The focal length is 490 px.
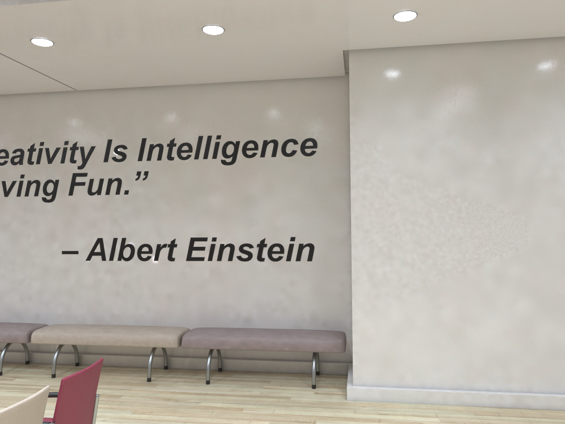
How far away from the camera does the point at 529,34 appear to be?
462cm

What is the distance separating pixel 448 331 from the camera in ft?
15.8

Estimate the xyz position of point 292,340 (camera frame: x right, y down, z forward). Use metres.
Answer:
(0.11, 1.38, 5.34)

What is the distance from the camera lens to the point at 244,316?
5999 millimetres

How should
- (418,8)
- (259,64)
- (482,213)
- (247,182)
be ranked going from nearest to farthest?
(418,8)
(482,213)
(259,64)
(247,182)

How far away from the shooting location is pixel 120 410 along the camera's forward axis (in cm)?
466

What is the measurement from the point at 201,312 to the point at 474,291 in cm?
317

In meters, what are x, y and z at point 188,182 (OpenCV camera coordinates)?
(-1.18, -0.37, 6.16)

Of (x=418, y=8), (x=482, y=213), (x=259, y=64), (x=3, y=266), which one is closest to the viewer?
(x=418, y=8)

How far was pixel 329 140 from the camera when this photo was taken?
232 inches

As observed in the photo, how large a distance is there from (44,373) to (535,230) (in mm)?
5674

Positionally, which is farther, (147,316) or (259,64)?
(147,316)

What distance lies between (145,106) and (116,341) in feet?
9.49

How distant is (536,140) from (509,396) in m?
2.45

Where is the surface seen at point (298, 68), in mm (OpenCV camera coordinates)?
(185, -1611, 5540)

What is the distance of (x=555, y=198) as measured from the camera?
470cm

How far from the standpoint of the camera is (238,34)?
14.9 feet

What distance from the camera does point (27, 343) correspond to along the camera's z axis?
6433mm

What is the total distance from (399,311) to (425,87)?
224cm

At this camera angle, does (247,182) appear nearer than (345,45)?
No

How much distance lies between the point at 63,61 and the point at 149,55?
96cm

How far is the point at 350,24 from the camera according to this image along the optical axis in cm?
435

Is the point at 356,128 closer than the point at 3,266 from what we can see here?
Yes
